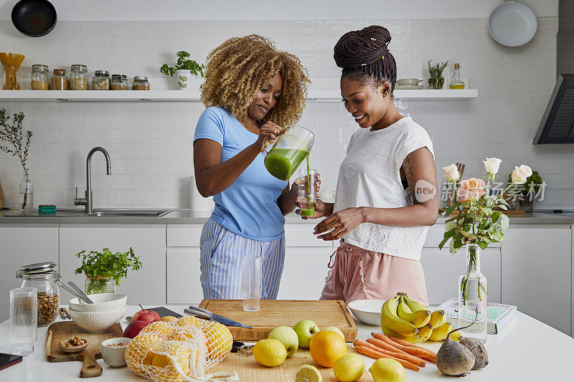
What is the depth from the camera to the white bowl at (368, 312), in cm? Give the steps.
Opposite edges: (346, 305), (382, 305)
Actual span parallel to the image plane ≈ 10.6 cm
Span in pixels = 382 − 346 = 36 px
Focal length ≈ 510 px
Distance = focal length × actual span / span in pixels = 510 × 10.6 / 36 = 150.2 cm
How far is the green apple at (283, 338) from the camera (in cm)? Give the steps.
Opposite edges: (273, 328), (296, 351)
Actual span parallel to the image plane ≈ 7.7 cm
Span in pixels = √((296 − 273)² + (351 − 328)²) = 33 px
Distance = focal length × actual span / span in pixels = 510 × 7.7 / 33 = 119.0 cm
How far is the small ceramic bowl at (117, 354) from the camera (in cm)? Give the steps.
Opposite edges: (116, 337), (116, 367)
Actual span parallel to the image plane ≈ 6.8 cm
Span in pixels = 367 − 337 = 30 px
Distance = focal length × actual span / span in pixels = 510 × 6.8 / 30 = 115.6 cm
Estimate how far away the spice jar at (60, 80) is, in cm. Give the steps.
Opposite edges: (59, 68), (59, 90)
Actual span parallel to the image plane ≈ 15.9 cm
Span in pixels = 90 − 68 = 22 px
Distance = focal length × actual span / span in pixels = 510 × 15.9 / 22 = 368.6 cm
